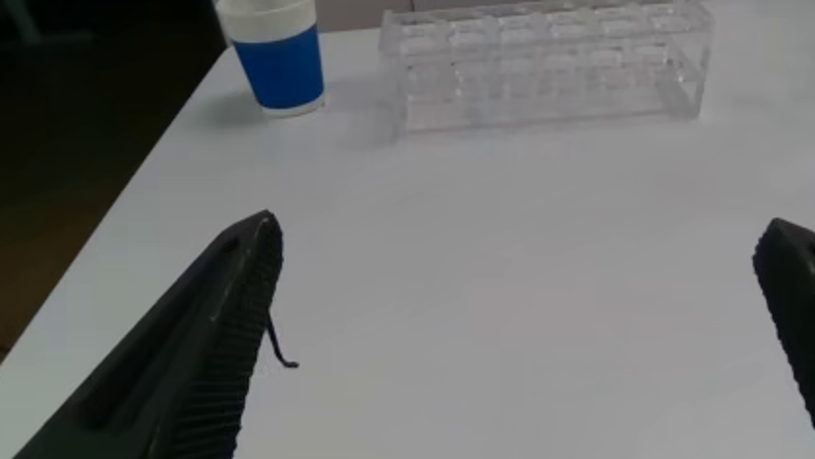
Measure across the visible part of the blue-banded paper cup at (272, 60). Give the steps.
True span ≈ 8.5 cm
Endpoints: (266, 11), (279, 115)
Span in the image = sqrt((279 - 266)^2 + (115 - 11)^2) = 105 px
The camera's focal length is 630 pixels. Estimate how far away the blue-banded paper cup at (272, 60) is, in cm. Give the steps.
Depth = focal length * true span / span in the image = 630 * 8.5 / 105 = 51.0 cm
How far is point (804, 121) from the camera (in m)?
0.457
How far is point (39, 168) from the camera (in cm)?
210.9
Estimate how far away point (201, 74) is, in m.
2.561
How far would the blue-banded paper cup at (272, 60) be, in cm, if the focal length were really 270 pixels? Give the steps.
Depth = focal length * true span / span in the image = 270 * 8.5 / 105 = 21.9 cm
